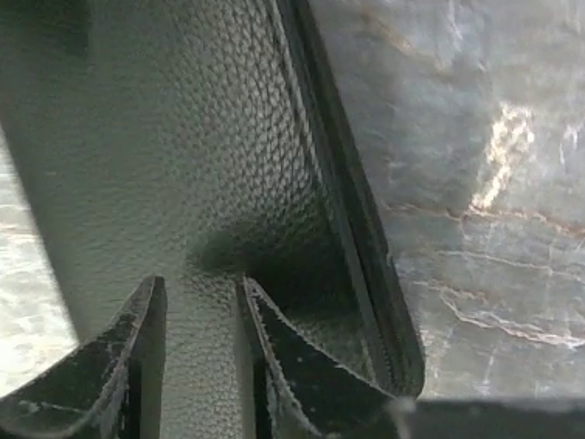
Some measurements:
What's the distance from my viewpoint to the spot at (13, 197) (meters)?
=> 0.206
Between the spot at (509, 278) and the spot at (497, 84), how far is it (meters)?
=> 0.053
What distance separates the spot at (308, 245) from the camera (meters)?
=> 0.157
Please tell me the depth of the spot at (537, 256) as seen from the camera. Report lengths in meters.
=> 0.174
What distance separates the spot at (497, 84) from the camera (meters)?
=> 0.163
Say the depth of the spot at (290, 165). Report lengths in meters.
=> 0.154
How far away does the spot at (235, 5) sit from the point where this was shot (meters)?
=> 0.149
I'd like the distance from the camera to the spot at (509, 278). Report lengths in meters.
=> 0.177
